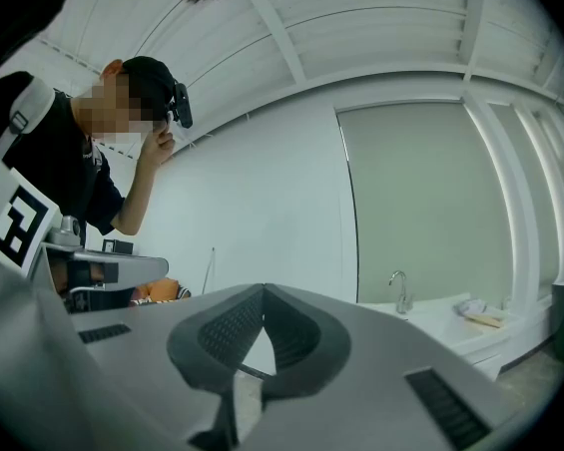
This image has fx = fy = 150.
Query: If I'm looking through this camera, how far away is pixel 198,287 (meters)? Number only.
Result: 1.335
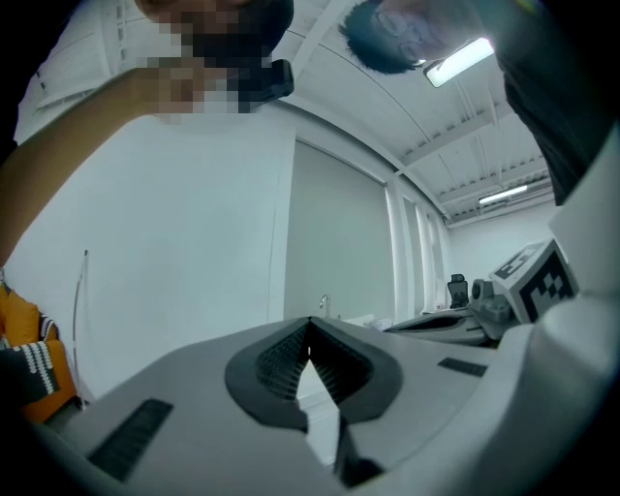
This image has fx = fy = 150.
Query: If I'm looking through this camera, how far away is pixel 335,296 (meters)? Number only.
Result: 1.202
